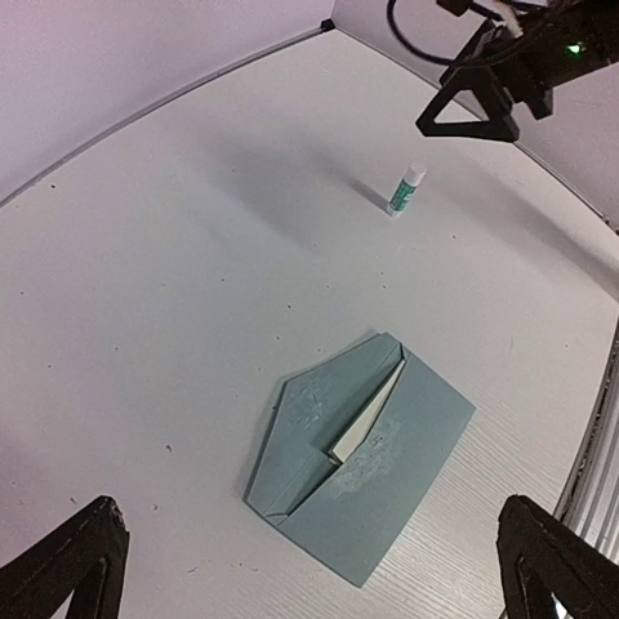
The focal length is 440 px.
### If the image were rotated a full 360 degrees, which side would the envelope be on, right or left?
right

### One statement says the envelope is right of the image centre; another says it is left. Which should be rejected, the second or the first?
the second

